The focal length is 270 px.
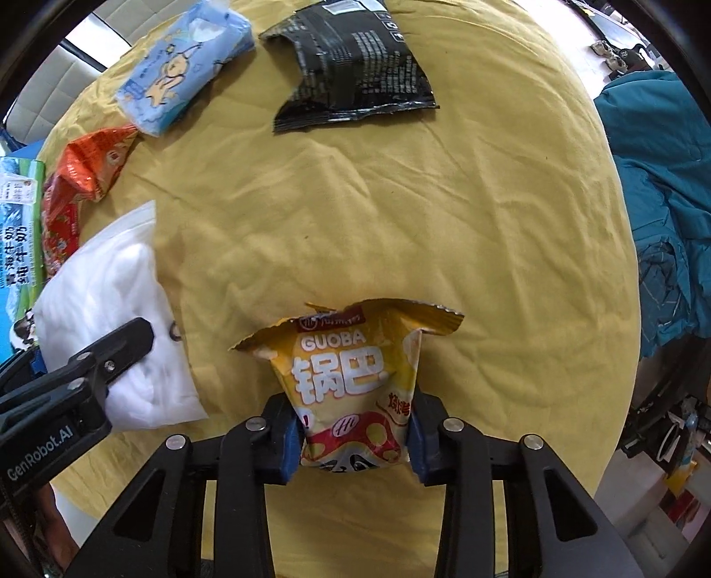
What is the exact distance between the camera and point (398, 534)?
0.448 feet

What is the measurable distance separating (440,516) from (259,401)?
13.7 cm

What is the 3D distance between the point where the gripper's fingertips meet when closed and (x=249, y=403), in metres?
0.058

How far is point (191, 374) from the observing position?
135mm

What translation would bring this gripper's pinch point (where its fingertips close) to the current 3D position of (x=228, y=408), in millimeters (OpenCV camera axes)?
(-71, 23, 4)

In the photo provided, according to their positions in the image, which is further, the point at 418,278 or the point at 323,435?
the point at 418,278

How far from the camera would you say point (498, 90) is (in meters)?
0.092

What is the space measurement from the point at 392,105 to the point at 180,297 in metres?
0.146

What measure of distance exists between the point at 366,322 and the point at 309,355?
2.3cm

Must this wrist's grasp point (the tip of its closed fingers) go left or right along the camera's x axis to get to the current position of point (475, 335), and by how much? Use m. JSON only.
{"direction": "right", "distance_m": 0.053}

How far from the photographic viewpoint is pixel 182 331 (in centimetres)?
13.2

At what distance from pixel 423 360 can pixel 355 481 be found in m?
0.083

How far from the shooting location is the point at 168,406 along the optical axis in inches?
3.86

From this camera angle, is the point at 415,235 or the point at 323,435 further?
the point at 415,235

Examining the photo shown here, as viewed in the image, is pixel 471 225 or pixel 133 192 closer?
pixel 471 225

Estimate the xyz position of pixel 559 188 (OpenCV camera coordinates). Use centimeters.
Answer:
(10.0, -5.5, 9.6)

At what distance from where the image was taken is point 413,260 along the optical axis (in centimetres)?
11.1

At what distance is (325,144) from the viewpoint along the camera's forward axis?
11.1 centimetres

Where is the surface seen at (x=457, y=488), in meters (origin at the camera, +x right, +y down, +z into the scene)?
(0.025, 0.045, 0.051)

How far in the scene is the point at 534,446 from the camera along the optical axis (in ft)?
0.197

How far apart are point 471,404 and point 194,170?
7.42 inches

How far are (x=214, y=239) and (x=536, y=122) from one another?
6.87 inches

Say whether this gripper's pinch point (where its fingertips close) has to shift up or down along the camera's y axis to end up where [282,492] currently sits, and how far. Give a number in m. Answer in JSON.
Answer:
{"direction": "down", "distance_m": 0.085}

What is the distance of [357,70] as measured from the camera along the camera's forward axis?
0.090 meters

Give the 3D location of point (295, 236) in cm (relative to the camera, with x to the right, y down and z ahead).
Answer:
(-2.5, -2.9, 11.6)
